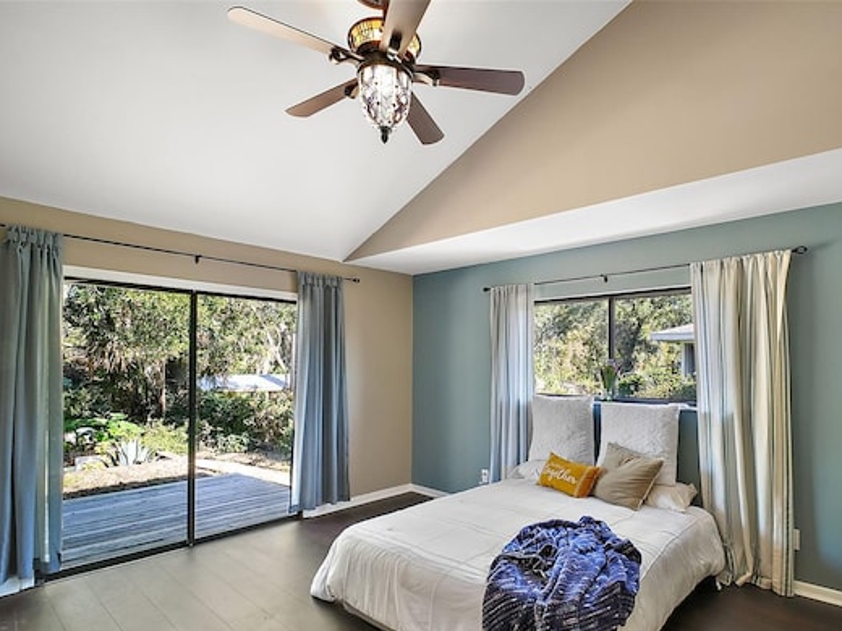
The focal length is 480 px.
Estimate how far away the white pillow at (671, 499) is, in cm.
322.9
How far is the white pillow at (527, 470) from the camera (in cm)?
393.6
